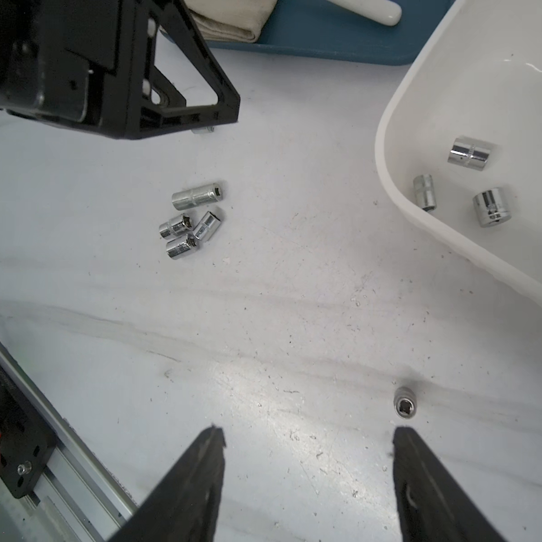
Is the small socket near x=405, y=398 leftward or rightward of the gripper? My answer: right.
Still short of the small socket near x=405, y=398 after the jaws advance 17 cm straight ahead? No
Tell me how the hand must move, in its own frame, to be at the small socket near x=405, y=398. It's 6.4 cm right, 7.5 cm down and 8.6 cm forward.
